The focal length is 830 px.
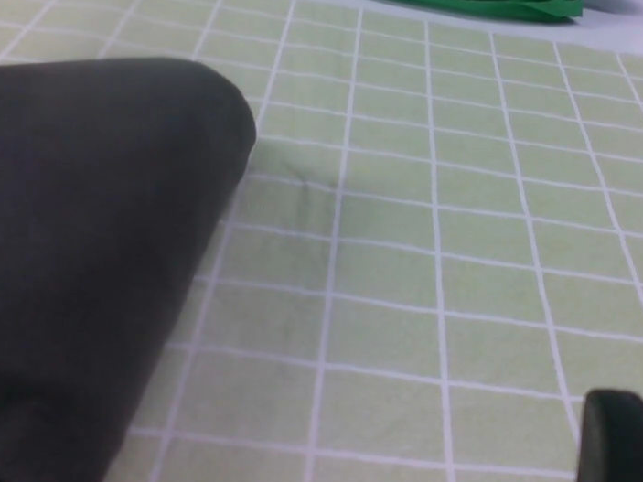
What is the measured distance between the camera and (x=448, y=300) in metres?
0.36

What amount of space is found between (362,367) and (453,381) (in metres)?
0.04

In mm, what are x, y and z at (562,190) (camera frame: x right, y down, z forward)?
(132, -28, 442)

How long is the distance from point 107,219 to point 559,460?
18.1 cm

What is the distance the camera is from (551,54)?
0.60 meters

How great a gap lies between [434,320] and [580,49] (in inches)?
13.92

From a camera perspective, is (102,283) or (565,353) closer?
(102,283)

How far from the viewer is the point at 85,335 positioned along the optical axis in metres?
0.27

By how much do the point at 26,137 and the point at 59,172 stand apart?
25 mm

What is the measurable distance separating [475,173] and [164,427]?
0.759 feet

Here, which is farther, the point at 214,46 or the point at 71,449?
the point at 214,46

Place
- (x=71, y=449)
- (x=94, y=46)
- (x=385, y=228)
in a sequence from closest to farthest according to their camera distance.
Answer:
1. (x=71, y=449)
2. (x=385, y=228)
3. (x=94, y=46)

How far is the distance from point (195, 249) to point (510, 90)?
0.955ft

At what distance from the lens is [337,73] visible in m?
0.53

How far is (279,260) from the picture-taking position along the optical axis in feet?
1.21

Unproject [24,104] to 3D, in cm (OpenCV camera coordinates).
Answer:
(-11.6, -5.4, 34.4)

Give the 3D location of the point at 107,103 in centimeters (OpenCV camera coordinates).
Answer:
(-8.6, -5.6, 35.0)

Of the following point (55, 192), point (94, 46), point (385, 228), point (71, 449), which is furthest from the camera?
point (94, 46)

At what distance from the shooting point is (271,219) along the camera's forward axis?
39.1cm

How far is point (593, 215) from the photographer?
423mm

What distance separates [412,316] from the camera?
34.7 centimetres

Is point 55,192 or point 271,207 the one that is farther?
point 271,207

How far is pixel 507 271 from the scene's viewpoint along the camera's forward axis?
1.241ft
